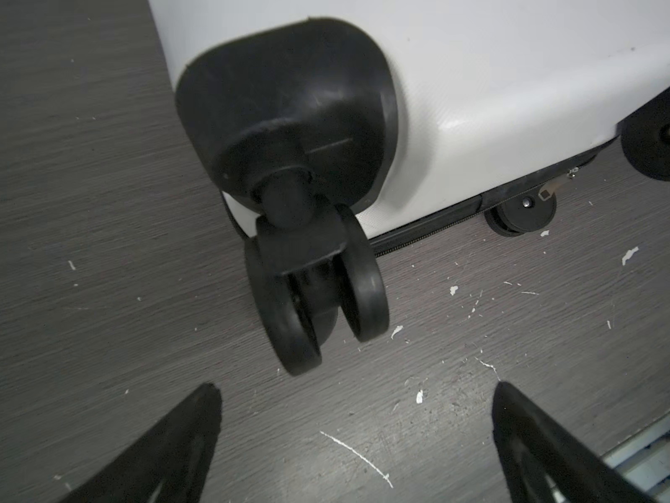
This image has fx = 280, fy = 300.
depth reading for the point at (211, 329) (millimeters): 272
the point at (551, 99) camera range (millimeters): 107
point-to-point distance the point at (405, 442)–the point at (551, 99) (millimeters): 271
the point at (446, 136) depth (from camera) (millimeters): 104
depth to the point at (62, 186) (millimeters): 291
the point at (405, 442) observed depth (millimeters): 262
